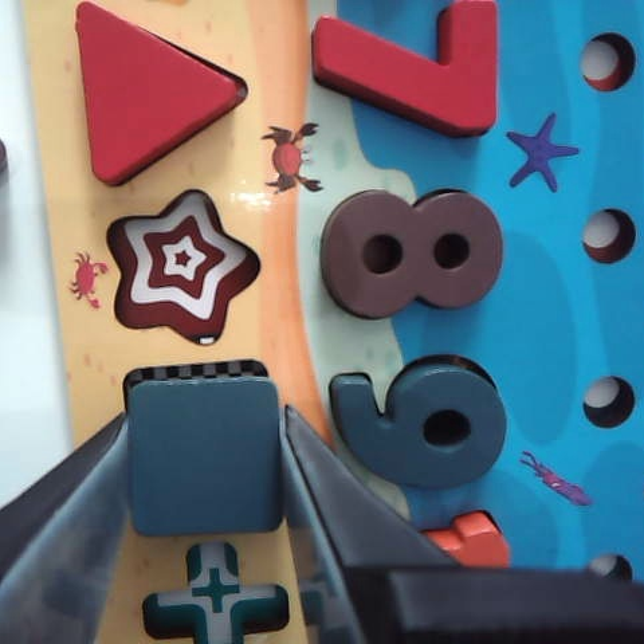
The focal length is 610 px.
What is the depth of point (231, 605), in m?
0.146
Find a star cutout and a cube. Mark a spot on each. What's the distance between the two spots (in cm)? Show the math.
Star cutout: at (187, 279), depth ≈ 13.5 cm
Cube: at (205, 452), depth ≈ 12.0 cm
Gap across the image ≈ 3.6 cm
Depth gap = 13.5 − 12.0 = 1.5 cm
Distance = √(gap across the image² + depth gap²) = √(3.6² + 1.5²) = 3.9 cm
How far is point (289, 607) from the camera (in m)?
0.144
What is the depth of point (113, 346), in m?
0.133
